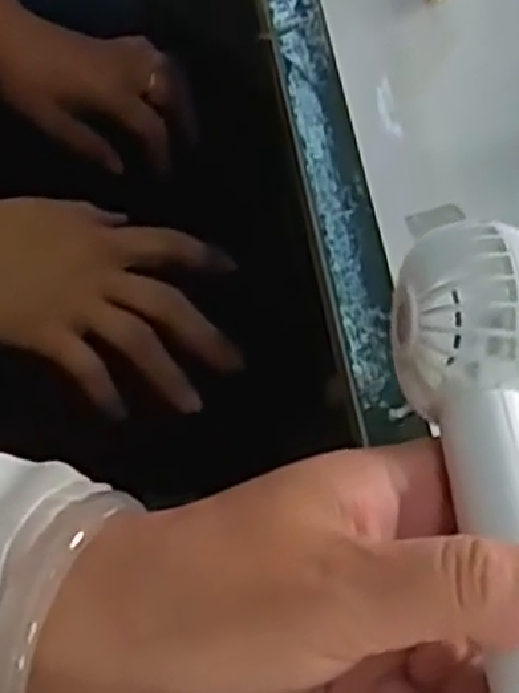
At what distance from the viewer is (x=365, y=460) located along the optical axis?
24.9 centimetres

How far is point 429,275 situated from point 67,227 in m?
0.310

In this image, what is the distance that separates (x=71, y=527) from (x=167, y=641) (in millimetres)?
41

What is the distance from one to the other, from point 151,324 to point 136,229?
2.57 inches

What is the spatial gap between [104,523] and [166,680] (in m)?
0.043

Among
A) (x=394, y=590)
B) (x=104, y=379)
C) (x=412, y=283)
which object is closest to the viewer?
(x=394, y=590)

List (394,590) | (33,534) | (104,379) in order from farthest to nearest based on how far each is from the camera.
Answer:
(104,379) > (33,534) > (394,590)

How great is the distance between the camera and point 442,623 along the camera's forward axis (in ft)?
0.700

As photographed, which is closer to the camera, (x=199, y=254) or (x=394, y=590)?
(x=394, y=590)

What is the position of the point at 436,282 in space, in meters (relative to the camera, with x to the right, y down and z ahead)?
(0.048, -0.017, 0.264)

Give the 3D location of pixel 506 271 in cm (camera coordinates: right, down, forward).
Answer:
(6.4, -1.9, 25.3)

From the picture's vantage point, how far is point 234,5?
46.82 inches

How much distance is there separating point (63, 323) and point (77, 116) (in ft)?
0.687

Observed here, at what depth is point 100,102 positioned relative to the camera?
658 mm

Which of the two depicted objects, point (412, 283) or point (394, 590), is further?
point (412, 283)

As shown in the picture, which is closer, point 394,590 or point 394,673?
point 394,590

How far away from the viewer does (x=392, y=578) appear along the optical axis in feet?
0.700

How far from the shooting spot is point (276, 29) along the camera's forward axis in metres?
0.435

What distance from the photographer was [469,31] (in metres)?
0.434

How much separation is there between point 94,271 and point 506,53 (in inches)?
9.36

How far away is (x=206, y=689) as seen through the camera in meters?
0.223

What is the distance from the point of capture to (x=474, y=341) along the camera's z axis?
25.6cm

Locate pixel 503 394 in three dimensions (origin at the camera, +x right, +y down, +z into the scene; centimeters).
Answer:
(6.2, 1.2, 25.2)
